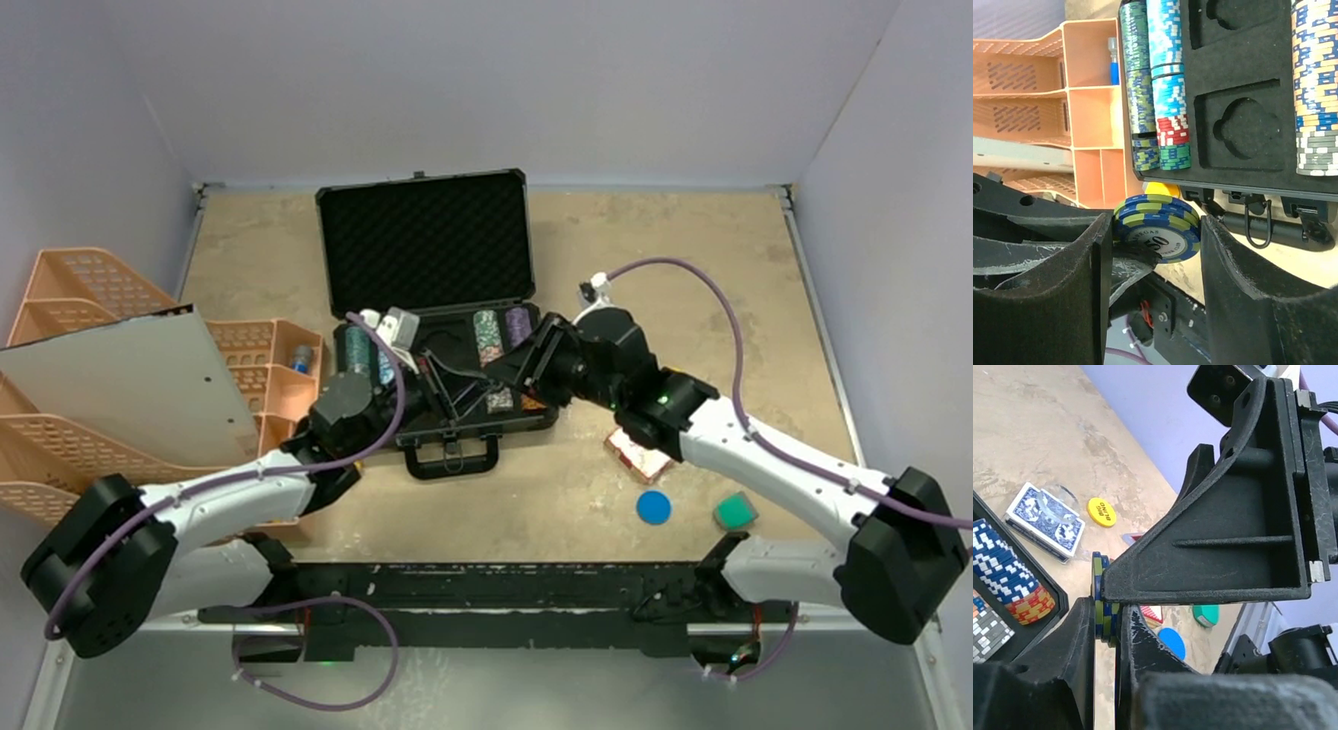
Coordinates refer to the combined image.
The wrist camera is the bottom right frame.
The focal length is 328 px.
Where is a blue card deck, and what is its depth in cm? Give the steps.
Location: (1045, 516)
Endpoints: (1015, 497), (1078, 542)
Apparent size = √((1078 − 1015)² + (542 − 497)²) = 77 px
Physical size ≈ 8.9 cm
Distance = focal length × physical size / apparent size = 328 × 8.9 / 77 = 37.9 cm
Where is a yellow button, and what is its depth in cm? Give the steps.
Location: (1102, 511)
Endpoints: (1089, 500), (1113, 524)
Apparent size = √((1113 − 1089)² + (524 − 500)²) = 34 px
Physical size ≈ 5.0 cm
Distance = focal length × physical size / apparent size = 328 × 5.0 / 34 = 48.2 cm
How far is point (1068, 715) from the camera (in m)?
0.070
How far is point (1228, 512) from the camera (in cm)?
14.2
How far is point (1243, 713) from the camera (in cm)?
3.0
